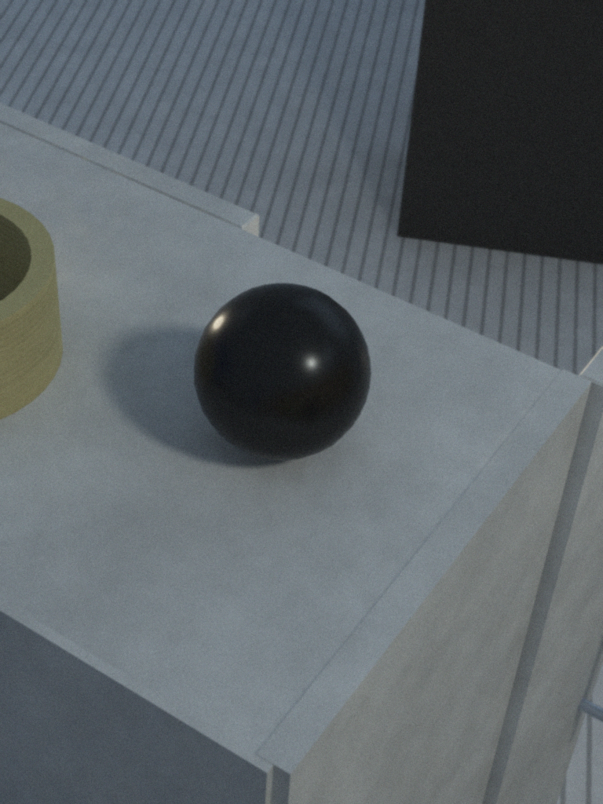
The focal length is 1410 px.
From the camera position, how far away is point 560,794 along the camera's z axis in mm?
1928

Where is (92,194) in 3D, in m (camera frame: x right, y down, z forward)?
(-0.099, -0.098, 0.666)

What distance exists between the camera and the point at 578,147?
2.63 metres

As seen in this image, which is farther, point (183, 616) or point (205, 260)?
point (205, 260)

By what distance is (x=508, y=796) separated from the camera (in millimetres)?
836

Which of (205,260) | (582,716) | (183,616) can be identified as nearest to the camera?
(183,616)

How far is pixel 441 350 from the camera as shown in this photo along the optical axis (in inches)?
23.50

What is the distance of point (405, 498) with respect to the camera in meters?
0.53

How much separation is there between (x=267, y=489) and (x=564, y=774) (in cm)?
58.8

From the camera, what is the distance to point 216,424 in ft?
1.71

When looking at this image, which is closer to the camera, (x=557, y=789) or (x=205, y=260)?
(x=205, y=260)

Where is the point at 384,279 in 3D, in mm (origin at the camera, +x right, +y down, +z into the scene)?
(160, -237, 2732)

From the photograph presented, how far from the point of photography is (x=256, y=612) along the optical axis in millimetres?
491

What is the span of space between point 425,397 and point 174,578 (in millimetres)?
137

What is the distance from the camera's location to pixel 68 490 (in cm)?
52.8

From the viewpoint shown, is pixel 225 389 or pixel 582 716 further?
pixel 582 716

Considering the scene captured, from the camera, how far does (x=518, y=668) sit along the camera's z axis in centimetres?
72.5

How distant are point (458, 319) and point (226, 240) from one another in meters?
2.04

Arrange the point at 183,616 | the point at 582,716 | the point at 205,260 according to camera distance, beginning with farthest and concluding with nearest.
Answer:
the point at 582,716
the point at 205,260
the point at 183,616

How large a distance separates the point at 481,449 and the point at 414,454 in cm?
2.7

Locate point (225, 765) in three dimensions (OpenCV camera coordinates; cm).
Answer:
(-2.5, 11.8, 45.8)

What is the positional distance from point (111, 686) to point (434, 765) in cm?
22.2

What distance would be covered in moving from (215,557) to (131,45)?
2.98 metres
